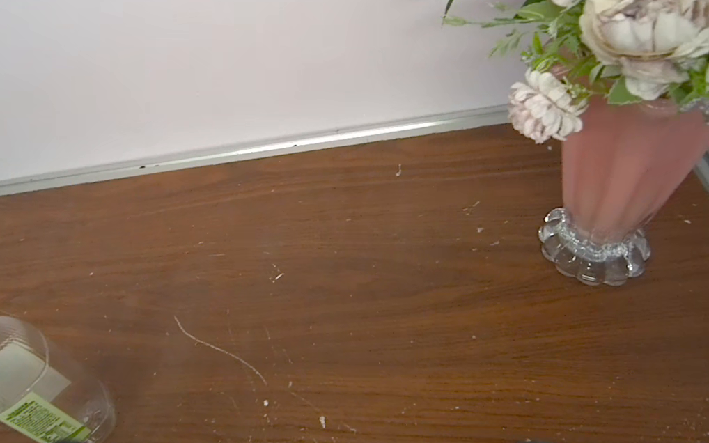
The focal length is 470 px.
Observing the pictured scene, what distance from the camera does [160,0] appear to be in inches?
19.64

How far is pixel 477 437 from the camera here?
418 millimetres

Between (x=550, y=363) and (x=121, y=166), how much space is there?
0.61m

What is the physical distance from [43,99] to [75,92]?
0.177 feet

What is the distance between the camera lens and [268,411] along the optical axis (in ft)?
1.45

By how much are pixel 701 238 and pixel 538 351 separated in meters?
0.20

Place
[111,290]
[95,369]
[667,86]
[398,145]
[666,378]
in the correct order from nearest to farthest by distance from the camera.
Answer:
1. [667,86]
2. [666,378]
3. [95,369]
4. [111,290]
5. [398,145]

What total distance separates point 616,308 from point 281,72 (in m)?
0.42

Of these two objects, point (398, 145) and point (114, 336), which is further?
point (398, 145)

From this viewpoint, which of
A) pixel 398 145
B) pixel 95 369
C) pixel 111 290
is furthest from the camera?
pixel 398 145

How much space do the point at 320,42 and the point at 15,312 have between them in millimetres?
499

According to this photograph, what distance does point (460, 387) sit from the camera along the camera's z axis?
17.50 inches

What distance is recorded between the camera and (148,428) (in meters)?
0.44

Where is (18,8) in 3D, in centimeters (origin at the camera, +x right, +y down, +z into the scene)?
(-40.4, -24.0, 49.5)

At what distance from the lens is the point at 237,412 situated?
0.45m

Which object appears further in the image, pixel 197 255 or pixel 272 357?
pixel 197 255

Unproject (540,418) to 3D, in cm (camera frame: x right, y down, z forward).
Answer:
(14.8, 15.0, 42.4)

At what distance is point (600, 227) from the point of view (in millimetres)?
457

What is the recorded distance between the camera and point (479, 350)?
0.46m

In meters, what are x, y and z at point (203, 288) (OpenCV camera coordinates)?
(-0.180, 0.074, 0.537)

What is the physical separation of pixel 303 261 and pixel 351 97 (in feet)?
0.69

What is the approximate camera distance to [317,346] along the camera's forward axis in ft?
1.57
